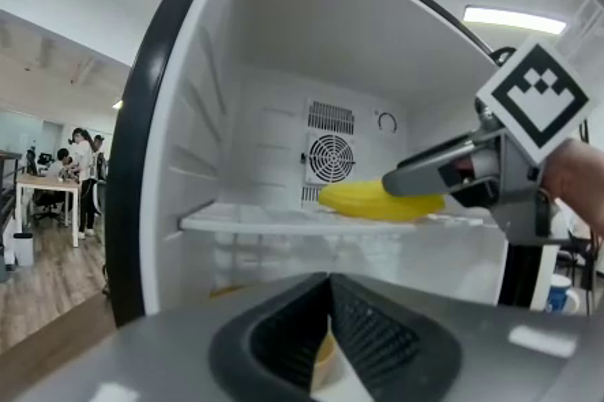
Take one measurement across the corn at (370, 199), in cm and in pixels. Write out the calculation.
Physical span ~ 15.5 cm
Edge pixels: (319, 194), (443, 207)
Span in pixels = sqrt((443 - 319)**2 + (207 - 194)**2) = 125 px
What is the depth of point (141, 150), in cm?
8.6
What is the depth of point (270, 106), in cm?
32.5
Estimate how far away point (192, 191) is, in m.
0.149
